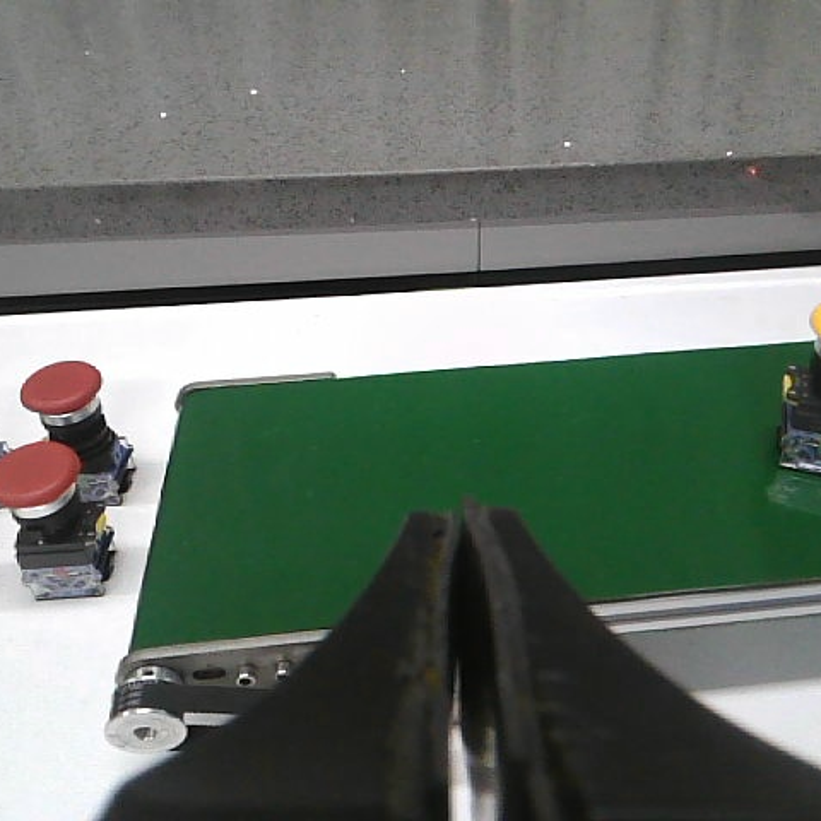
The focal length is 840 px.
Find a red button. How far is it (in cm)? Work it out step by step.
Position in the image: (60, 389)
Edge pixels: (23, 388), (100, 388)
Size in the image = 100 - 23 = 77 px
Actual size ≈ 3.7 cm
Depth = focal length * actual size / size in the image = 840 * 3.7 / 77 = 40.4 cm
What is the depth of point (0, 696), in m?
0.366
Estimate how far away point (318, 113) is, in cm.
62.8
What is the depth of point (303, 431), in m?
0.399
